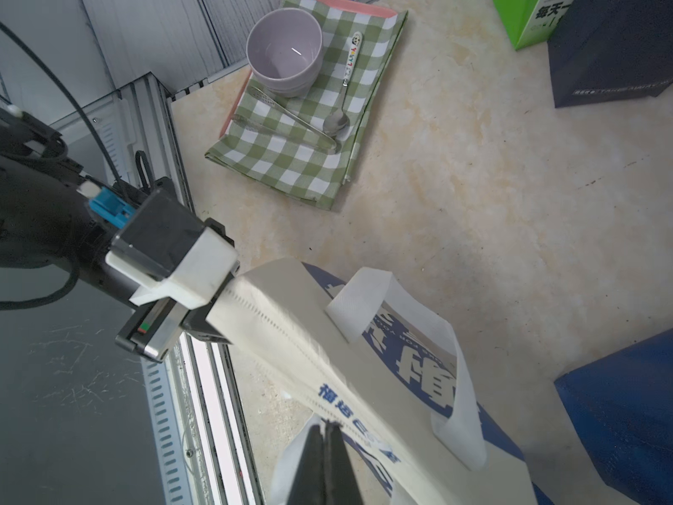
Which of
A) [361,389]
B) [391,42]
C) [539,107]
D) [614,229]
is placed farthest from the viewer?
[391,42]

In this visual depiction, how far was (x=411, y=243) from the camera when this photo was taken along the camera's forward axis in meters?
0.397

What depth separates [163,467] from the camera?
0.380m

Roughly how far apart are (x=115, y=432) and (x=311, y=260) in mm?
380

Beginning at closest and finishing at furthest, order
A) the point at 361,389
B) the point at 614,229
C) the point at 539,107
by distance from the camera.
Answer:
the point at 361,389 → the point at 614,229 → the point at 539,107

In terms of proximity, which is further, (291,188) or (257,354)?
(291,188)

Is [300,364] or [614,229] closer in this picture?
[300,364]

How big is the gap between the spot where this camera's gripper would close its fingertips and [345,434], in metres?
0.050

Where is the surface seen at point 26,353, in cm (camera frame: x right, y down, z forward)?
(-52.0, 15.7, 44.5)

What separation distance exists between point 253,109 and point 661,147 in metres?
0.557

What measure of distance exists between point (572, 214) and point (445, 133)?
0.190 m

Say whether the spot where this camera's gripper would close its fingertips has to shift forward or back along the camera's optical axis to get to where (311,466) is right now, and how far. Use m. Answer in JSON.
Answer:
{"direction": "back", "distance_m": 0.022}

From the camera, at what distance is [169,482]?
375mm

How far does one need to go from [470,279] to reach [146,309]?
1.179 ft

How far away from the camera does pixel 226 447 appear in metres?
0.374

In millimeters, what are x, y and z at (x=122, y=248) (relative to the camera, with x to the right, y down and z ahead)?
(-92, -2, 118)

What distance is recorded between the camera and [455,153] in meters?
0.415

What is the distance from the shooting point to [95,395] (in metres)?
0.415

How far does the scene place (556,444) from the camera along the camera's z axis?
325 millimetres

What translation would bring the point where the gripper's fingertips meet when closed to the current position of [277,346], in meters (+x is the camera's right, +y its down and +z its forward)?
(-0.027, -0.011, 0.047)

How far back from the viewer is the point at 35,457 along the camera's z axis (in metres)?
0.407

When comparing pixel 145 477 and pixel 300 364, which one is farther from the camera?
pixel 145 477

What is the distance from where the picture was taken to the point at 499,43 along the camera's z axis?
0.443m

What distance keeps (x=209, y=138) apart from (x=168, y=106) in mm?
114

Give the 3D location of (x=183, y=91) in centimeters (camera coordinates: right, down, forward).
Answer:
(-28.0, -27.3, 52.0)

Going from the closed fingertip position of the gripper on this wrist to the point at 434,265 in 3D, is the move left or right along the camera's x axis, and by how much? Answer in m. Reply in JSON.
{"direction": "right", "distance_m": 0.134}

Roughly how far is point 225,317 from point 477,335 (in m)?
0.328
